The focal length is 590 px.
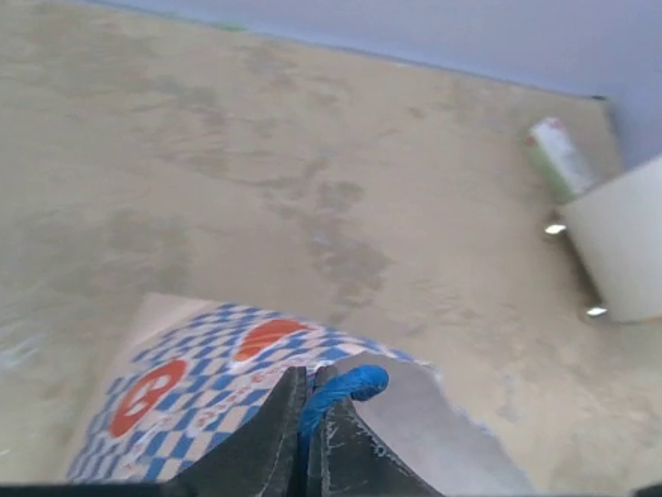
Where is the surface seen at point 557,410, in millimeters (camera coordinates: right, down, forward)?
(283, 202, 709)

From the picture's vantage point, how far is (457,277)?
0.700m

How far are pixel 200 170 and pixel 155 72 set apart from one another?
0.110 metres

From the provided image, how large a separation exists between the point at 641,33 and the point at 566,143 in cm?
18.6

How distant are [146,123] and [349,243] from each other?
240mm

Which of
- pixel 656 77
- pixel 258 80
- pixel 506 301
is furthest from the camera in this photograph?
pixel 656 77

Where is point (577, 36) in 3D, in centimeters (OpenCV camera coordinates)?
(33.8, -29.0, 80.3)

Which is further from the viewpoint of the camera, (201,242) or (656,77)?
(656,77)

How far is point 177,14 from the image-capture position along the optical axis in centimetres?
63.4

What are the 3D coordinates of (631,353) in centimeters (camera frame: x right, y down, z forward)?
(42.7, 14.9, 80.7)

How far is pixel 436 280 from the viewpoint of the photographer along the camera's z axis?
0.683 metres

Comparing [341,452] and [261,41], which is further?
[261,41]

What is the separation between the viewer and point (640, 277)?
0.663 m

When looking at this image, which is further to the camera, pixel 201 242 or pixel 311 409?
pixel 201 242

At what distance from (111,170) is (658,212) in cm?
56.9

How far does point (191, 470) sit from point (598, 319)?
0.818 metres

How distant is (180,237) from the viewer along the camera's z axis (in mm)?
556

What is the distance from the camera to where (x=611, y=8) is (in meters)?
0.758

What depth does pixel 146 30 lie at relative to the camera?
0.610 metres

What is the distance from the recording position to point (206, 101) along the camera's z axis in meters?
0.616

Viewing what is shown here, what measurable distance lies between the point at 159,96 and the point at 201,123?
0.156 ft

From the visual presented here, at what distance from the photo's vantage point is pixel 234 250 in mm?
578

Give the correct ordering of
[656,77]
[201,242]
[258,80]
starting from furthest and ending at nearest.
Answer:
[656,77]
[258,80]
[201,242]
